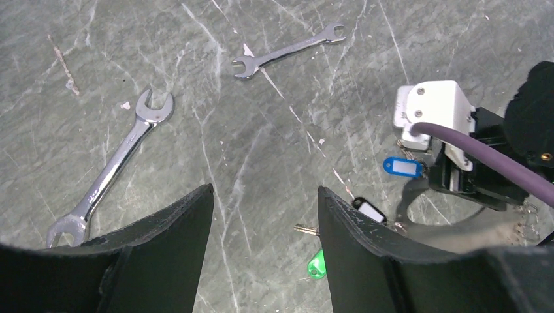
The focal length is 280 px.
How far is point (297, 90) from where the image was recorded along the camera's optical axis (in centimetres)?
38.2

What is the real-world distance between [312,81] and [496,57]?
0.276 meters

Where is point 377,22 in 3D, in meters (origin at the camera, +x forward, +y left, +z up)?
(0.413, -0.150, 0.201)

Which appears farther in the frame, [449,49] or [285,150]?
[449,49]

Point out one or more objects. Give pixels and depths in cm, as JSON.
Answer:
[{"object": "green tag", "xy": [317, 264], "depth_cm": 32.7}]

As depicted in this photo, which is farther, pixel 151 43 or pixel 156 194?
pixel 151 43

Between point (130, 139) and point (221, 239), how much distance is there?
0.556 feet

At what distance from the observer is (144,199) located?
34.0cm

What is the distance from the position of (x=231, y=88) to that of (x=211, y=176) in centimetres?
12.2

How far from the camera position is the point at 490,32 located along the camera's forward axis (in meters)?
0.418

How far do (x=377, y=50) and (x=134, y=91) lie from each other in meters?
0.340

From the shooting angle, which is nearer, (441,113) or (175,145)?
(441,113)

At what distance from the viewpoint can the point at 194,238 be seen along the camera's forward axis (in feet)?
0.379

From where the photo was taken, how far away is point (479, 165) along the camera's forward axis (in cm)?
23.7

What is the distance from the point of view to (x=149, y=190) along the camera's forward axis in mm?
343

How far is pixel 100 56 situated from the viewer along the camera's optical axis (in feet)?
1.255

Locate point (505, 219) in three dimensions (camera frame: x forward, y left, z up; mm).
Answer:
(352, -290, -77)

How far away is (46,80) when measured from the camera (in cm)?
37.1
